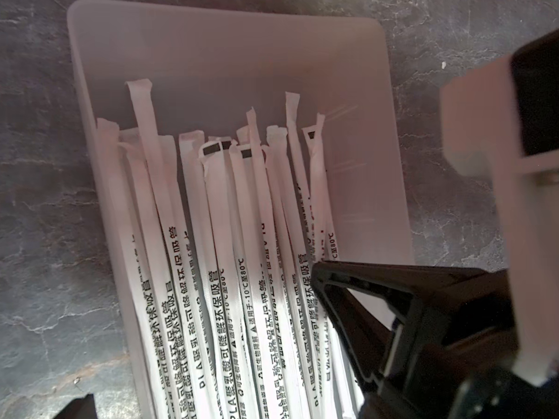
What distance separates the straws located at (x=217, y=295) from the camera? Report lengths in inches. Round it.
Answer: 7 inches.
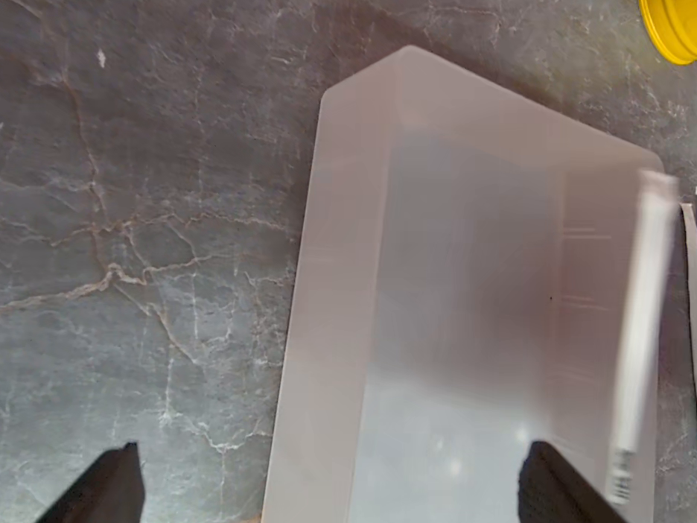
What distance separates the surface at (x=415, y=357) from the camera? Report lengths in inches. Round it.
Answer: 10 inches.
